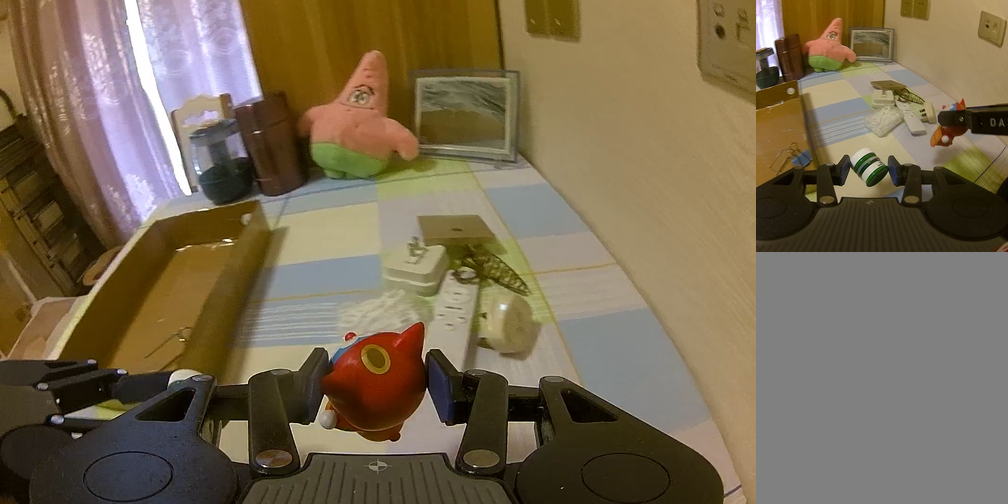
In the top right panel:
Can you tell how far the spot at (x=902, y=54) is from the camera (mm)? 625 mm
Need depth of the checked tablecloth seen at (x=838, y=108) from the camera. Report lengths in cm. 38.2 cm
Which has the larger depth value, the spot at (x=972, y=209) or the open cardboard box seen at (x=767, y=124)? The open cardboard box seen at (x=767, y=124)
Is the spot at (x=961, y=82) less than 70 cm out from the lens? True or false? True
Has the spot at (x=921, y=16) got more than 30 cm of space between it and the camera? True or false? True
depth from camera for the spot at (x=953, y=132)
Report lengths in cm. 16.8 cm
